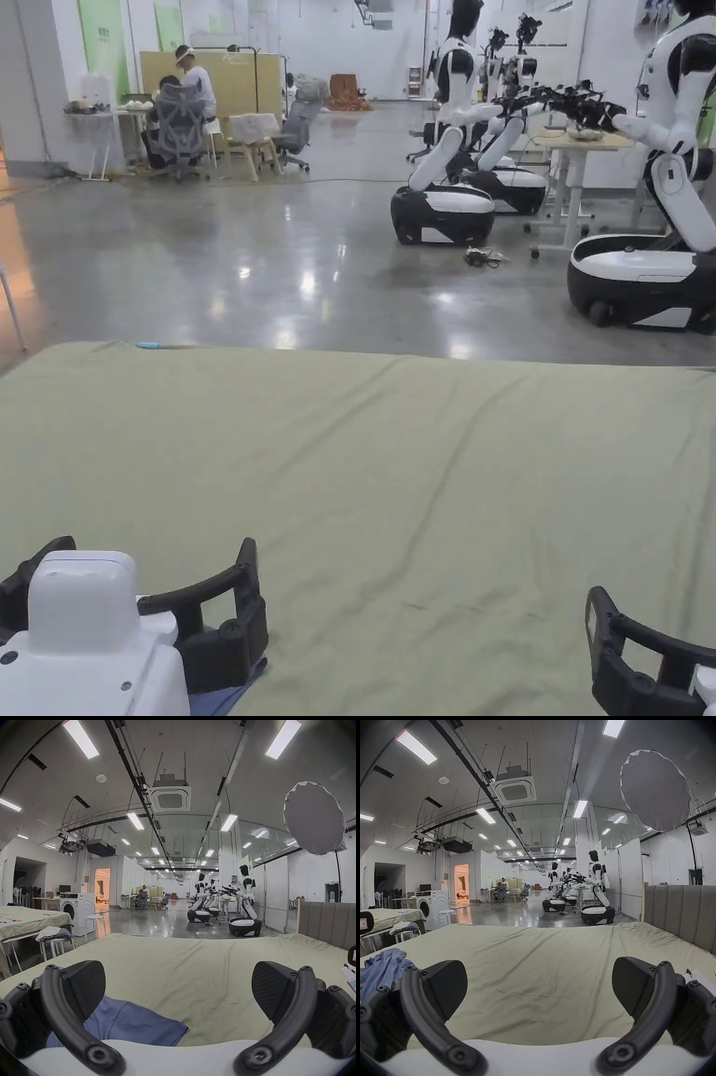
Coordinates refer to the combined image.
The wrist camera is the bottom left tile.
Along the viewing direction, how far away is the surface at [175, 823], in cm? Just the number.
703.0
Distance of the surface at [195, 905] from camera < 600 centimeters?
Yes
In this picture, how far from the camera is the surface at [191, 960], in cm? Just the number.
70.1
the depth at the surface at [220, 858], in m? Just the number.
6.335
